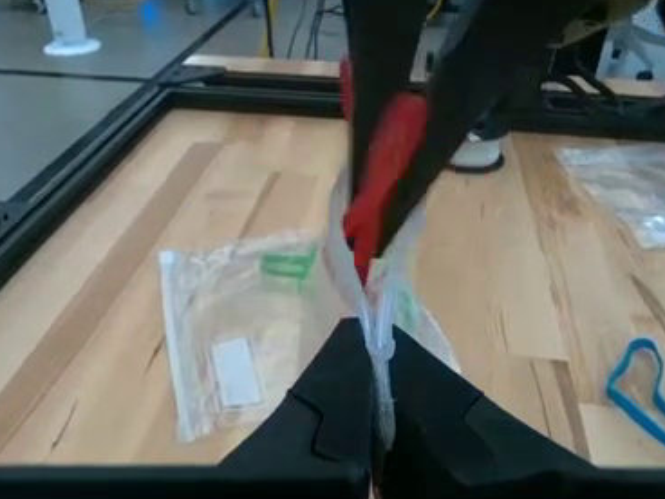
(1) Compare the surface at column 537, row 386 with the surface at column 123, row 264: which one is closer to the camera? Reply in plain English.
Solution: Measured from the camera, the closer of the surface at column 537, row 386 and the surface at column 123, row 264 is the surface at column 537, row 386.
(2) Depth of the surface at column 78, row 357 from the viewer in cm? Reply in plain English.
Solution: The distance from the camera to the surface at column 78, row 357 comes out to 33.1 cm.
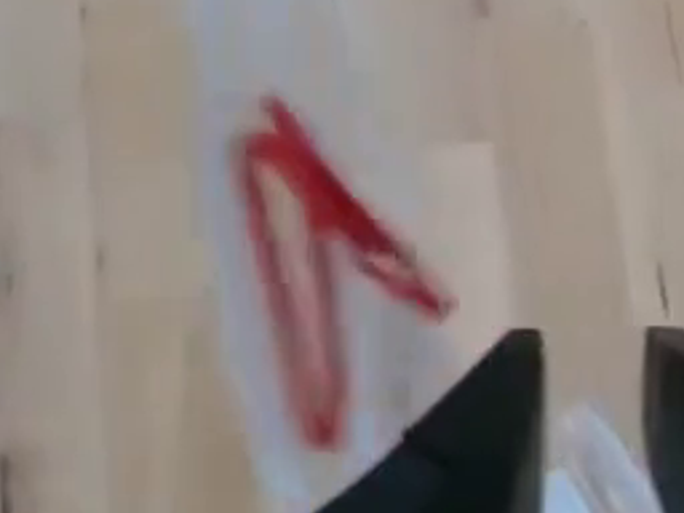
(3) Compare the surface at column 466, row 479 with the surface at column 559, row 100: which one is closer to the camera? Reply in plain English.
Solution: Measured from the camera, the closer of the surface at column 466, row 479 and the surface at column 559, row 100 is the surface at column 466, row 479.
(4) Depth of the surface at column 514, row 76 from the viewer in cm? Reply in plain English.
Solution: The distance from the camera to the surface at column 514, row 76 comes out to 30.2 cm.
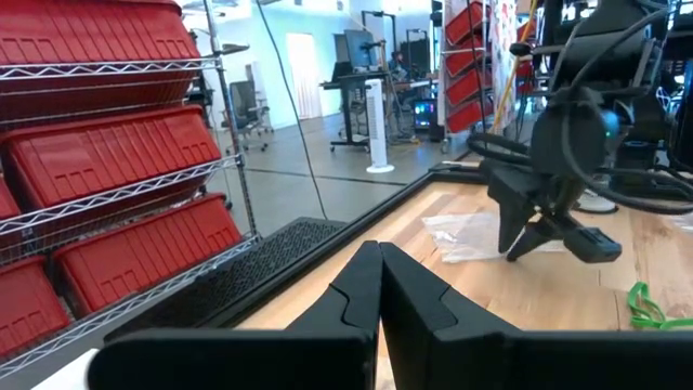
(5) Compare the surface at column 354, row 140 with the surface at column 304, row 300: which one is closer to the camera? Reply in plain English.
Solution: Measured from the camera, the closer of the surface at column 354, row 140 and the surface at column 304, row 300 is the surface at column 304, row 300.
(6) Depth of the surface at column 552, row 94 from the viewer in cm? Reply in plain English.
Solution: The distance from the camera to the surface at column 552, row 94 comes out to 31.9 cm.
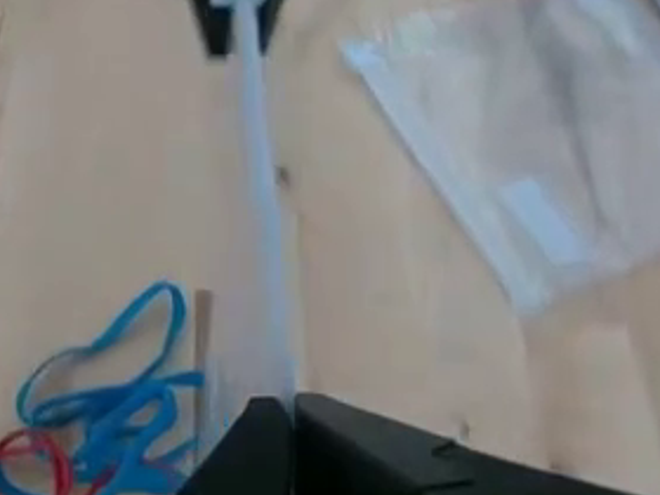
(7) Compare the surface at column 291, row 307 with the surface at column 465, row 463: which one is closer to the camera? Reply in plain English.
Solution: Measured from the camera, the closer of the surface at column 291, row 307 and the surface at column 465, row 463 is the surface at column 465, row 463.
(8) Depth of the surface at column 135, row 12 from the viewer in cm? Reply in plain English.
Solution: The distance from the camera to the surface at column 135, row 12 comes out to 38.5 cm.
